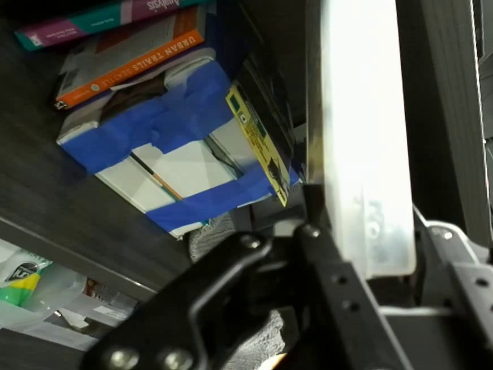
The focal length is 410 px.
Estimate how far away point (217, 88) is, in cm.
39.3
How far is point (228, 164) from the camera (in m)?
0.46
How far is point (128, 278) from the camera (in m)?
0.44
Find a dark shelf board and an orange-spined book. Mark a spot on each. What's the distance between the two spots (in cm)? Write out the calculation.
Dark shelf board: at (1, 179), depth ~ 34.0 cm
Orange-spined book: at (119, 53), depth ~ 41.3 cm
Offset in the image plane ~ 14.1 cm
Depth offset = 41.3 - 34.0 = 7.3 cm
Distance = sqrt(offset in the image plane**2 + depth offset**2) = sqrt(14.1**2 + 7.3**2) = 15.9 cm
